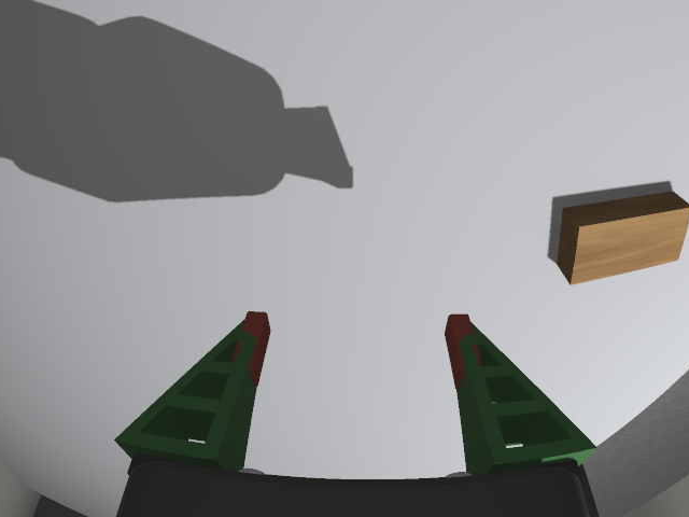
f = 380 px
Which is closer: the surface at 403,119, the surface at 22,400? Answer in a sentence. For the surface at 403,119 versus the surface at 22,400, closer to the camera is the surface at 403,119.
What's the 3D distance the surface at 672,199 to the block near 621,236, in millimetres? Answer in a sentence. In the real scene, the surface at 672,199 and the block near 621,236 are separated by 40 mm, point to point.
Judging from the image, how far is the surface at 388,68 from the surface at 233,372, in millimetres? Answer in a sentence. The surface at 388,68 and the surface at 233,372 are 110 mm apart.
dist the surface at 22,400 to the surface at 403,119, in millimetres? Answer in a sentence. The surface at 22,400 and the surface at 403,119 sit about 450 mm from each other.
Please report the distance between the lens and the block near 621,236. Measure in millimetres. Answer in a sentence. The block near 621,236 lies at roughly 139 mm from the camera.
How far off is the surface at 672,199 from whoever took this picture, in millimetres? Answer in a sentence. Relative to the camera, the surface at 672,199 sits at a depth of 136 mm.
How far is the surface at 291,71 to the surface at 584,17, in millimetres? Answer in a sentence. In the real scene, the surface at 291,71 and the surface at 584,17 are separated by 114 mm, point to point.
